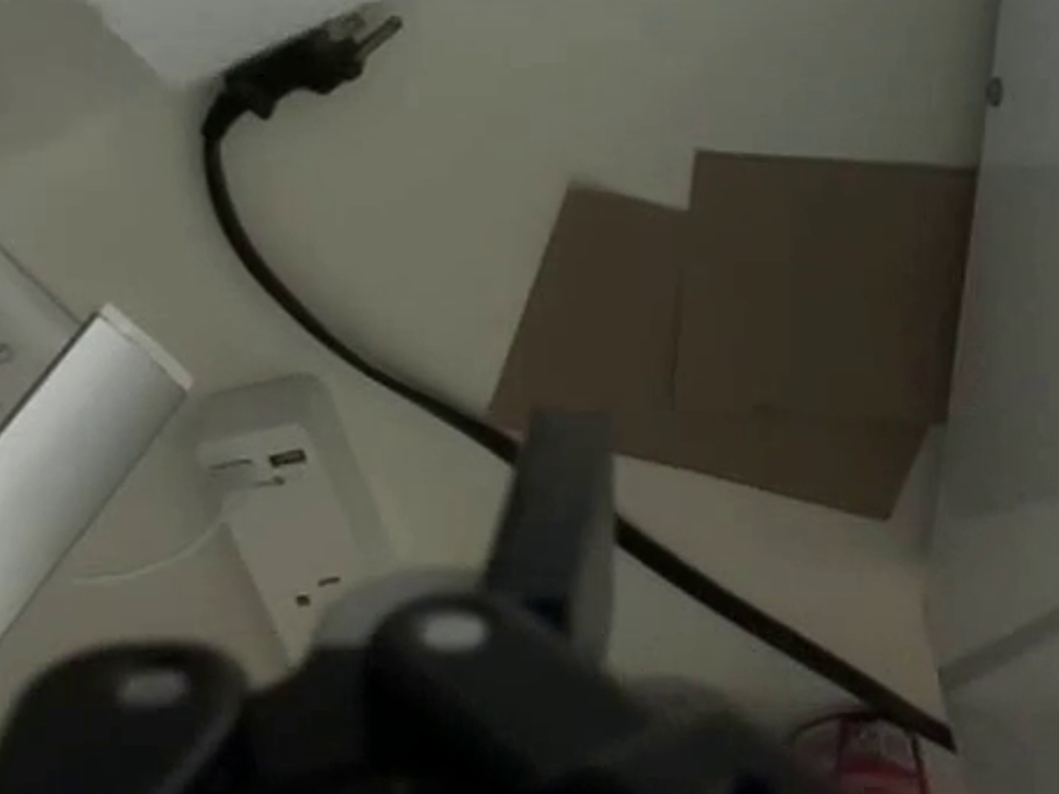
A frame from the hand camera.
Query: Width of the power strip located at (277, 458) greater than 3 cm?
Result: yes
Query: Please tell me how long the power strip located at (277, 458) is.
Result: roughly 8.8 cm
